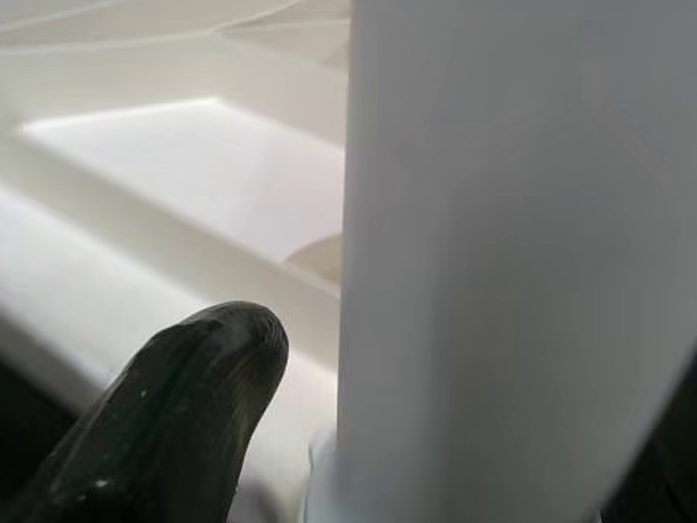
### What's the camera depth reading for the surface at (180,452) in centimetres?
6.4

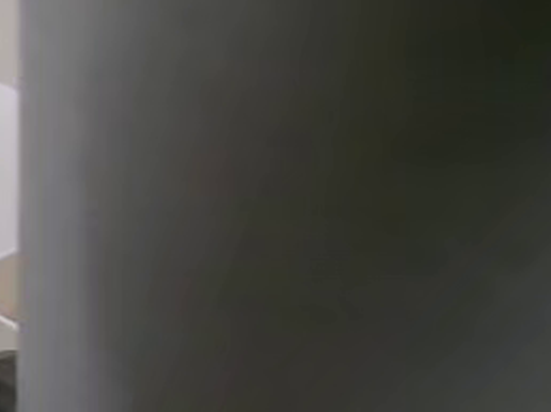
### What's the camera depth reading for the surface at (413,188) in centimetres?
5.1

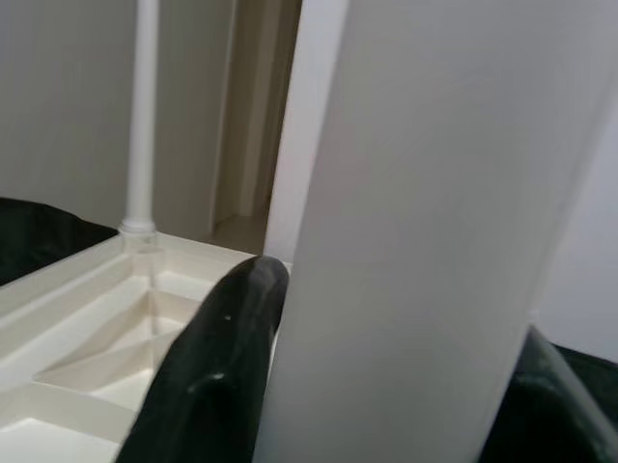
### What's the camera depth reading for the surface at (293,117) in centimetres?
53.0

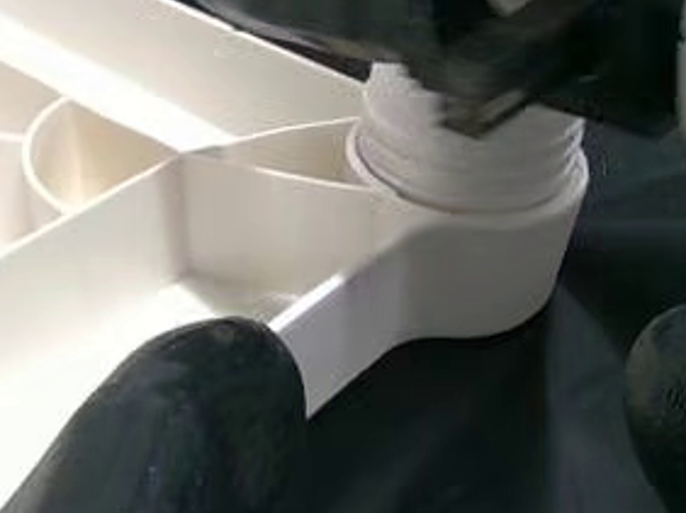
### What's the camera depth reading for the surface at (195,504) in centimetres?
6.9

